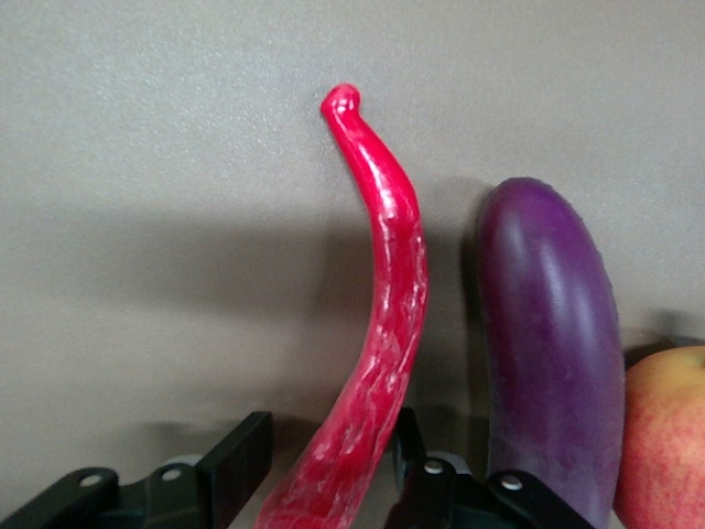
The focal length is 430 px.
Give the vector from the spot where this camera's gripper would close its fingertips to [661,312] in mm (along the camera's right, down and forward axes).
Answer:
(129, -45, 1)

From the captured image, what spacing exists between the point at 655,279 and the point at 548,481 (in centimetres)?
8.8

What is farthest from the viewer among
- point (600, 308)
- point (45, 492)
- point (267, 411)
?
point (267, 411)

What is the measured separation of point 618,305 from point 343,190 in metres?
0.114

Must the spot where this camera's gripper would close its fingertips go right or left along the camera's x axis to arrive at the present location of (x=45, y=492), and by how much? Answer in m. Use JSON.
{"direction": "left", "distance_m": 0.064}

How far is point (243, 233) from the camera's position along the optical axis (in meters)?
0.134

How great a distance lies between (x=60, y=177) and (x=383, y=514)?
16.0cm

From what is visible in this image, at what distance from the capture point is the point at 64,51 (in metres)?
0.117

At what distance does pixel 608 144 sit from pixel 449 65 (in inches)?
2.51

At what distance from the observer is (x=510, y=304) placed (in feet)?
0.419

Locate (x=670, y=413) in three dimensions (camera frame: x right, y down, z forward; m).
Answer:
(0.100, 0.046, 0.135)

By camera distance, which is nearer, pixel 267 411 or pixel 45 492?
pixel 45 492

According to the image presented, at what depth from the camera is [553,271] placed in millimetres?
121

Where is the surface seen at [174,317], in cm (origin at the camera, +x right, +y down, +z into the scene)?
(-5.8, 1.6, 13.6)

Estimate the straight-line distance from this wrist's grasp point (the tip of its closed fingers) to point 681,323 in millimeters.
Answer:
145

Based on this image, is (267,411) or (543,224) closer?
(543,224)

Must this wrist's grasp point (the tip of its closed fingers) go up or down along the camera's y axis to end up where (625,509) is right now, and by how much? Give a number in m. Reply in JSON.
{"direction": "down", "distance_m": 0.020}

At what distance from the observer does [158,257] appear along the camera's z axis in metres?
0.132

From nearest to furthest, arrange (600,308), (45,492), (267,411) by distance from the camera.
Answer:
(45,492) → (600,308) → (267,411)

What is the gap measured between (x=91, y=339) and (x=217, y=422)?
0.048m

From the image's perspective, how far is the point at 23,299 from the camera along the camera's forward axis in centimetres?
12.8

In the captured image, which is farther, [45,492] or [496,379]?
[496,379]

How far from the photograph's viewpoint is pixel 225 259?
0.135 m

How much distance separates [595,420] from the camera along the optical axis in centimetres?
12.9

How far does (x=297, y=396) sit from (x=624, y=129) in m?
0.147

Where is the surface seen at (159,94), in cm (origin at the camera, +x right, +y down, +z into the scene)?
(-5.7, -5.1, 12.3)

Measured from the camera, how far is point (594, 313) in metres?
0.123
